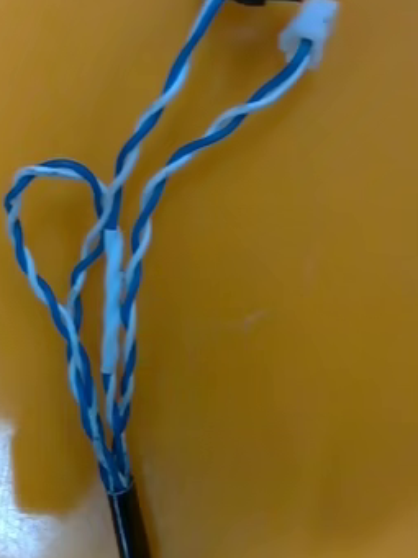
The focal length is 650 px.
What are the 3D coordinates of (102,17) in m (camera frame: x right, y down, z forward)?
(-0.015, -0.037, 0.091)

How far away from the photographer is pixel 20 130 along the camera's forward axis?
0.312 feet

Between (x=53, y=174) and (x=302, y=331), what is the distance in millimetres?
46

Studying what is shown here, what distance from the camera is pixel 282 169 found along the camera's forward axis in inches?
3.85

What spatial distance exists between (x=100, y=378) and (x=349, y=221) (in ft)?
0.153

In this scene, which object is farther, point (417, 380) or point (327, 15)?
point (417, 380)

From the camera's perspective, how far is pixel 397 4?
0.299 feet

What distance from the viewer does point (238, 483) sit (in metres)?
0.114

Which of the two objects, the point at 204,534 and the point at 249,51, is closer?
the point at 249,51

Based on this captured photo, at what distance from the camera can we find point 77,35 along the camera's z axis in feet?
0.299

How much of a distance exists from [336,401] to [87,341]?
43 mm

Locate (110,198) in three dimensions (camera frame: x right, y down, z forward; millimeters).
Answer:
(-14, -12, 94)

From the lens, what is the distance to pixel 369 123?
0.315 ft

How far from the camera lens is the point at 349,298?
0.341 ft

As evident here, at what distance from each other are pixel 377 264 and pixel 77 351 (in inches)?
1.92

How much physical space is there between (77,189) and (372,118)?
4.4 centimetres

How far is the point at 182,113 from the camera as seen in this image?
3.74 inches

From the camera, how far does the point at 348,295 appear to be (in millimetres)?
104

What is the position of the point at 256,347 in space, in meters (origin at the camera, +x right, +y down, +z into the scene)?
(0.008, 0.011, 0.106)

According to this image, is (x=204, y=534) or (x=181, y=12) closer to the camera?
(x=181, y=12)

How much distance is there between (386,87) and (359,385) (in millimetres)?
47
